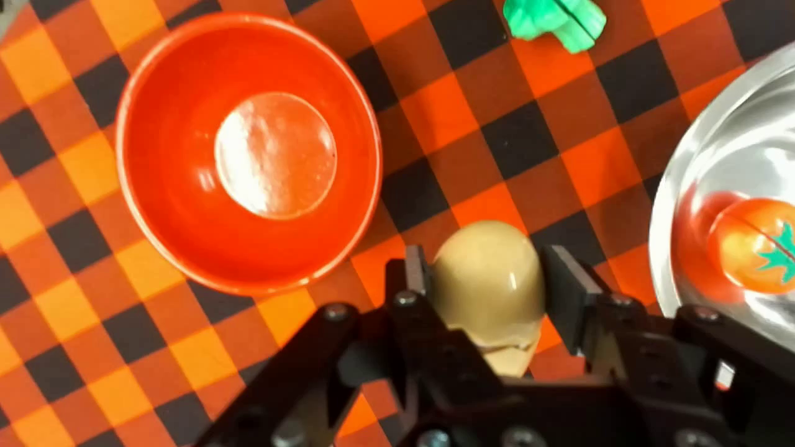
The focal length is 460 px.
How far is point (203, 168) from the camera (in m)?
0.321
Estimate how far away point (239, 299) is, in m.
0.346
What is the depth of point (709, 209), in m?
0.284
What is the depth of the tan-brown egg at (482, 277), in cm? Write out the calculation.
Actual size ≈ 4.6 cm
Opposite edges: (444, 241), (540, 332)
Size in pixels = √((540 - 444)² + (332 - 241)²) = 132 px
Depth = focal length × actual size / size in pixels = 460 × 4.6 / 132 = 16.0 cm
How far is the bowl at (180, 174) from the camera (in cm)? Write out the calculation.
Actual size ≈ 16.3 cm
Opposite edges: (117, 158), (381, 149)
Size in pixels = √((381 - 117)² + (158 - 149)²) = 264 px
Depth = focal length × actual size / size in pixels = 460 × 16.3 / 264 = 28.4 cm
